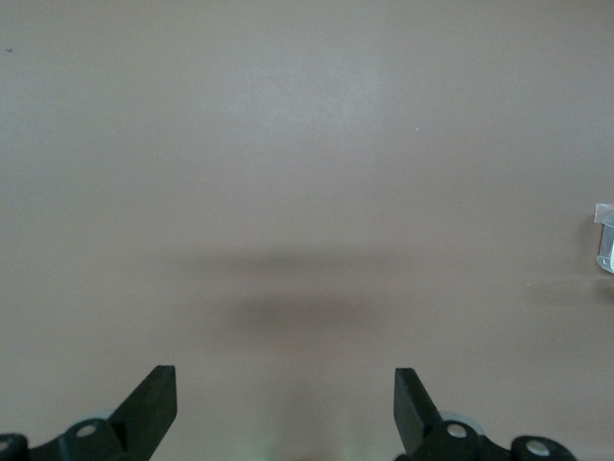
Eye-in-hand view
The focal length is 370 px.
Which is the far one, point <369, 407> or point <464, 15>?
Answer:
Of point <369, 407> and point <464, 15>, the camera is farther from point <369, 407>.
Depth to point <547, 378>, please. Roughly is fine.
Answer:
The image puts point <547, 378> at a depth of 63 centimeters.
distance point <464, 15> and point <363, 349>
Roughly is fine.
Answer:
As the crow flies, point <464, 15> to point <363, 349> is 52 centimeters.
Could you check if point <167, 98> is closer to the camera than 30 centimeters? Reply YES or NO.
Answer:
NO
